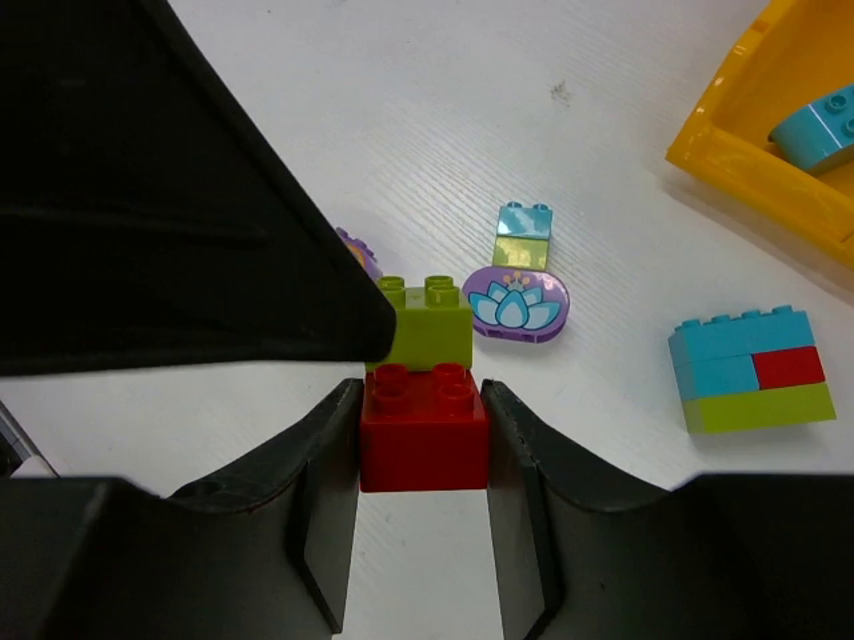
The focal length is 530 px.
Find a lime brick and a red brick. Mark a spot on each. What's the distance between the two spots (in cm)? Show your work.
Lime brick: pixel (807, 403), depth ≈ 26.6 cm
Red brick: pixel (424, 423), depth ≈ 12.3 cm
Offset across the image ≈ 19.8 cm
Depth offset = 26.6 − 12.3 = 14.3 cm
Total distance = √(offset across the image² + depth offset²) = √(19.8² + 14.3²) = 24.4 cm
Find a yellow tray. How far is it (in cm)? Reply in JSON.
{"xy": [793, 56], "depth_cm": 33.2}
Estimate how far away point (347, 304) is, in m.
0.107
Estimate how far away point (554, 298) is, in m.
0.302
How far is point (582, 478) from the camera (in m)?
0.078
